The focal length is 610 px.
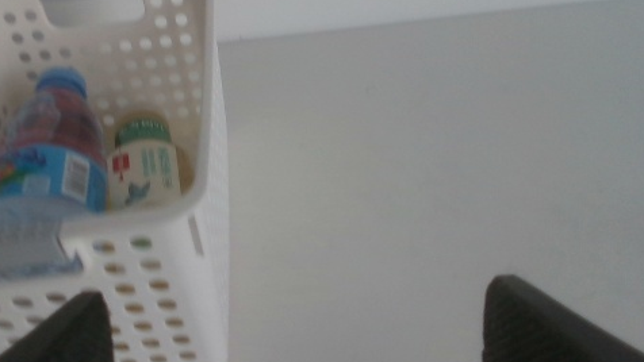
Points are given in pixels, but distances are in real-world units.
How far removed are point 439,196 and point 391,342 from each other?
0.127m

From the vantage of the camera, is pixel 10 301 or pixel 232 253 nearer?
pixel 10 301

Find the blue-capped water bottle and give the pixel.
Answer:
(41, 158)

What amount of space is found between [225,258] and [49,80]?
0.177 meters

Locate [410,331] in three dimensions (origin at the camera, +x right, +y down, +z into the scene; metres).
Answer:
(0.050, 0.086, 0.356)

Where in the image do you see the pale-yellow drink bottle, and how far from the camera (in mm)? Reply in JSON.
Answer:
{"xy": [145, 160], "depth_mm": 383}

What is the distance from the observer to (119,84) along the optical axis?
47.4cm

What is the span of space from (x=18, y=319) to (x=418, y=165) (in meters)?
0.294

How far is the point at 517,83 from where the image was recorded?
536 mm

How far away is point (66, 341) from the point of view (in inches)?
3.72

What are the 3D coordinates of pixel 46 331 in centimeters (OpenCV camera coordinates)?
(-4.4, 2.4, 9.6)

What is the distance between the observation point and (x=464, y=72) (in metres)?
0.556

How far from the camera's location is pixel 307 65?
0.589 m

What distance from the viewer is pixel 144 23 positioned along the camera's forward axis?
44.5cm

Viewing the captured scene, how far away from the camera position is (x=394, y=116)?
1.685 feet

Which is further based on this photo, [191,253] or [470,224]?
[470,224]

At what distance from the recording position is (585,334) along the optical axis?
95 mm

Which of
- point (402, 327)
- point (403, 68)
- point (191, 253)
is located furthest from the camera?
point (403, 68)

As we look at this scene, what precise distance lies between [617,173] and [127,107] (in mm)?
369
